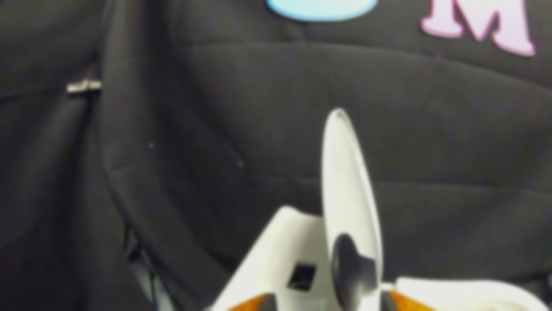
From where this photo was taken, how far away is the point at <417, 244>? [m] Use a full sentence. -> The camera sees the point at <417, 244> at a depth of 0.712 m.
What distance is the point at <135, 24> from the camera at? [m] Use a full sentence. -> In camera coordinates, the point at <135, 24> has a depth of 0.691 m.
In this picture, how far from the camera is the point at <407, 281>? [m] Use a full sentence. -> Seen from the camera, the point at <407, 281> lies at a depth of 0.477 m.
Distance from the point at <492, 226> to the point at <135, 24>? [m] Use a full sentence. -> The estimated distance from the point at <492, 226> to the point at <135, 24> is 1.361 m.
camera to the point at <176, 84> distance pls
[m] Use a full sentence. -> From the lens, the point at <176, 84> is about 0.730 m away.
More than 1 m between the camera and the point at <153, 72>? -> no
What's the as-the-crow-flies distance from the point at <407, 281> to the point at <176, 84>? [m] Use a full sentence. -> The distance of the point at <407, 281> from the point at <176, 84> is about 0.821 m.
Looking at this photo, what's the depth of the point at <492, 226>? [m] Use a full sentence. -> From the viewpoint of this photo, the point at <492, 226> is 0.642 m away.
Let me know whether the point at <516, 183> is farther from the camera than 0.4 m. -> yes
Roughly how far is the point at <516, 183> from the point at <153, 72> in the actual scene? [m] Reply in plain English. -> Straight-line distance, the point at <516, 183> to the point at <153, 72>: 1.162 m.
